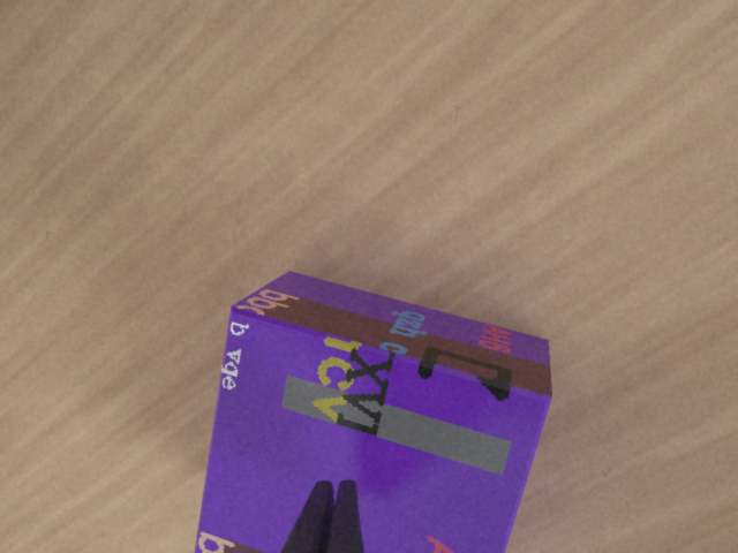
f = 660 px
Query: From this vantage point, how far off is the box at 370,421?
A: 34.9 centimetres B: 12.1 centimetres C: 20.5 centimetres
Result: B: 12.1 centimetres
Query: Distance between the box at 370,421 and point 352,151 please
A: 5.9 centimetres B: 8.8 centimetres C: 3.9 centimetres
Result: A: 5.9 centimetres
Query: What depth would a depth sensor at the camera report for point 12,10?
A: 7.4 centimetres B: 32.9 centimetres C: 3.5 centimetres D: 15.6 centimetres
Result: D: 15.6 centimetres
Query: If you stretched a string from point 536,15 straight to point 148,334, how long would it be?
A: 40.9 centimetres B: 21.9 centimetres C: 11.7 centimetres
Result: C: 11.7 centimetres
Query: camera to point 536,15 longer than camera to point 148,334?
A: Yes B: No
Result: B: No
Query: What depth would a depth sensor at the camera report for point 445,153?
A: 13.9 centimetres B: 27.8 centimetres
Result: A: 13.9 centimetres
